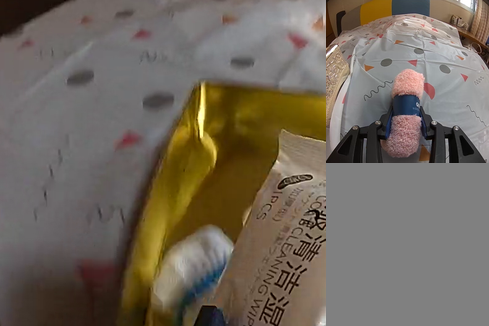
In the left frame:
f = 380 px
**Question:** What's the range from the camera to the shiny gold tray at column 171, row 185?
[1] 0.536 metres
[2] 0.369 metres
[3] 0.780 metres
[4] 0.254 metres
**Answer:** 4

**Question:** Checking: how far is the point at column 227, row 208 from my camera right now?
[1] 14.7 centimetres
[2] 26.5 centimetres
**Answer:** 2

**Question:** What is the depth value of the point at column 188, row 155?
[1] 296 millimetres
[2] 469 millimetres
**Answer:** 1

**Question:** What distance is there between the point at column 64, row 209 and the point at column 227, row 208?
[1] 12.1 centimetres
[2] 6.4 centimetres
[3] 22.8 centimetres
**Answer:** 1

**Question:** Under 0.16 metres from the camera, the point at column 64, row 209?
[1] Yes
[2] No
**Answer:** 2

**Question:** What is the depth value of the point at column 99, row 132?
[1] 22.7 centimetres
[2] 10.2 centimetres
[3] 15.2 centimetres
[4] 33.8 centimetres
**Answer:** 4

